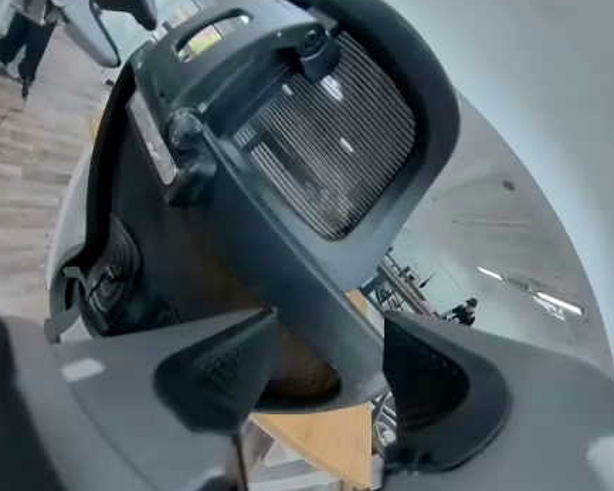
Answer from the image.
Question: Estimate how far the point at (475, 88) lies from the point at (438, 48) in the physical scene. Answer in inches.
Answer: 16.5 inches

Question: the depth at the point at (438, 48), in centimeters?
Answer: 98.4 centimeters

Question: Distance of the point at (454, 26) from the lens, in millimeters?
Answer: 897 millimeters

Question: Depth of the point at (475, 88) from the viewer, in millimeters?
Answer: 971 millimeters

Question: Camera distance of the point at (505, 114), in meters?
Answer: 0.944 meters

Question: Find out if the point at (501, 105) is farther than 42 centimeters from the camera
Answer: Yes

